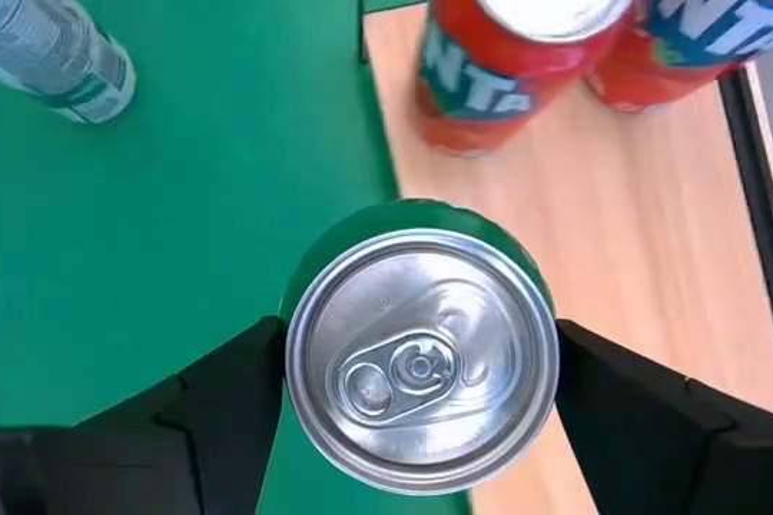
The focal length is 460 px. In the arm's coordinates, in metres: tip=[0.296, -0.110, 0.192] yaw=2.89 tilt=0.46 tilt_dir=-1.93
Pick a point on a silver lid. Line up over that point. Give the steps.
Silver lid: pixel (420, 362)
Going straight down, the gripper lands at: (422, 339)
Offset right in the image: about -0.003 m
Offset up in the image: about -0.004 m
Image right, in the arm's axes = (cos(yaw), sin(yaw)) = (cos(2.89), sin(2.89)) = (-0.969, 0.249)
Image up, in the arm's axes = (-sin(yaw), cos(yaw)) = (-0.249, -0.969)
Move = offset right * image right + offset up * image up = -0.003 * (-0.969, 0.249) + (-0.004) * (-0.249, -0.969) = (0.004, 0.003) m
New position = tip + move = (0.296, -0.110) + (0.004, 0.003) = (0.300, -0.107) m
Distance to move = sqrt(0.004^2 + 0.003^2) = 0.005 m
Lined up already (within 0.02 m)? 0.005 < 0.02, so yes
